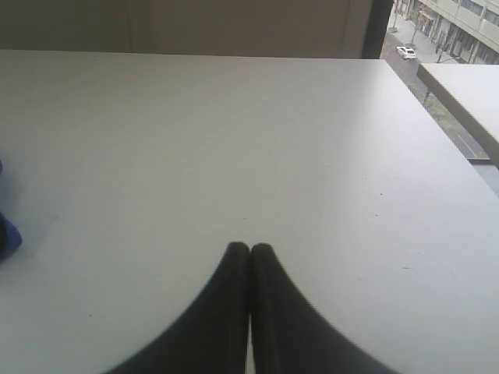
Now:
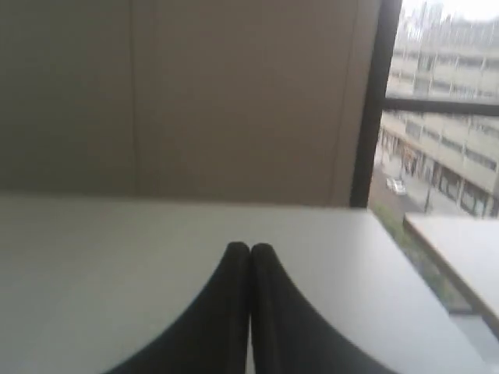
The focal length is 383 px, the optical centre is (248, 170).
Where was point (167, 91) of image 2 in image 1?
out of view
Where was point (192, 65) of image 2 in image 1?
out of view
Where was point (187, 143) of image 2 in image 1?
out of view
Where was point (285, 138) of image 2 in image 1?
out of view
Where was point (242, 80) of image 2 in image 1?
out of view
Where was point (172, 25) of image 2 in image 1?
out of view
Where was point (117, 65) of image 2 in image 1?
out of view
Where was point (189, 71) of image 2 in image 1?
out of view
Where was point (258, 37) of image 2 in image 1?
out of view
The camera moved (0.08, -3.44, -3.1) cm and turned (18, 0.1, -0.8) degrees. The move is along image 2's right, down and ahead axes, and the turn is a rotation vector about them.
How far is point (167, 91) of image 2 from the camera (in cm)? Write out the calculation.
Same point in image 1: out of view, so can't triangulate
Depth by eye: about 87.0 cm
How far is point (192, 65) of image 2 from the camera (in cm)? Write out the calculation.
Same point in image 1: out of view, so can't triangulate
Depth by eye: about 85.7 cm
